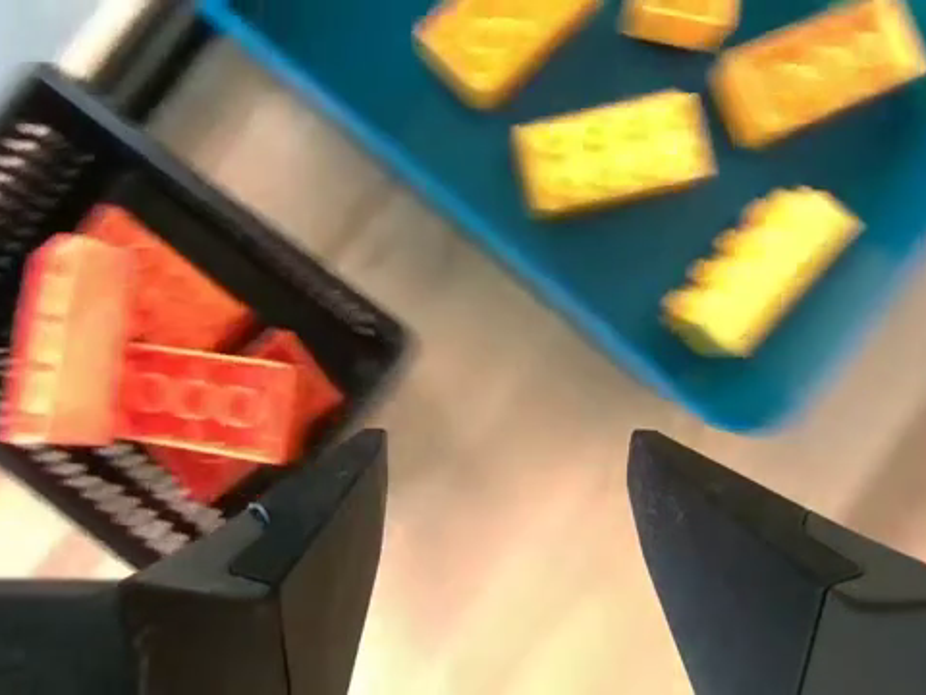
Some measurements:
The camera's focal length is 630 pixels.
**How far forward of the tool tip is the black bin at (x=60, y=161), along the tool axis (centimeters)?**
Estimated 13.8 centimetres.

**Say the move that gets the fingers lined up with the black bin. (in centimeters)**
Slide 15.6 centimetres to the left and 4.4 centimetres up.

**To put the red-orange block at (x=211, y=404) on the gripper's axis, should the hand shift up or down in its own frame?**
For pointing at the red-orange block at (x=211, y=404), the required vertical shift in the gripper's frame is down.

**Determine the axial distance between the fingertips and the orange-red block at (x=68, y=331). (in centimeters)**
That'd be 8.3 centimetres.

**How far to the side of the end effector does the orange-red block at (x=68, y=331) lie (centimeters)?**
13.0 centimetres to the left.

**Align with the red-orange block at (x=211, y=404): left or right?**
It's left for the red-orange block at (x=211, y=404).

